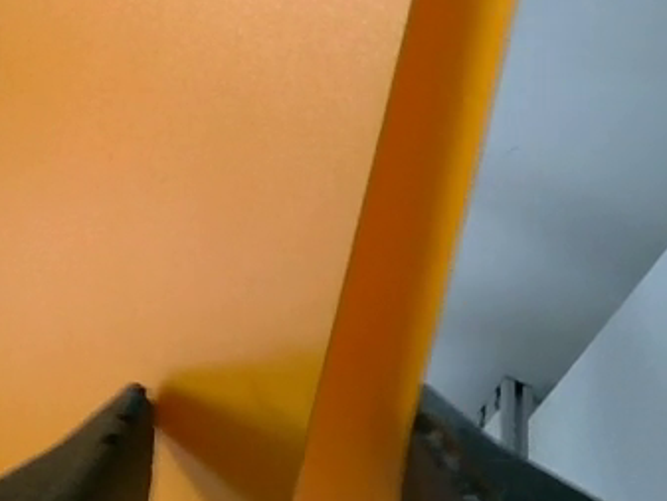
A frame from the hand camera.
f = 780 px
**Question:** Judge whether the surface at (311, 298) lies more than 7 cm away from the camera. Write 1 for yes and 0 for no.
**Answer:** 1

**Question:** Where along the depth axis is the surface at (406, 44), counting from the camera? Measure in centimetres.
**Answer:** 9 cm from the camera.

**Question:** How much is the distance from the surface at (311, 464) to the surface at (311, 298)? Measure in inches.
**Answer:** Around 1 in.

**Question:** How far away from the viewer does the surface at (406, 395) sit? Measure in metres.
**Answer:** Approximately 0.11 m.

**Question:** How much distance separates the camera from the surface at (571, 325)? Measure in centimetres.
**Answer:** It's about 70 cm away.

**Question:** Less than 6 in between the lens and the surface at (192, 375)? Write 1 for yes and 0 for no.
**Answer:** 1

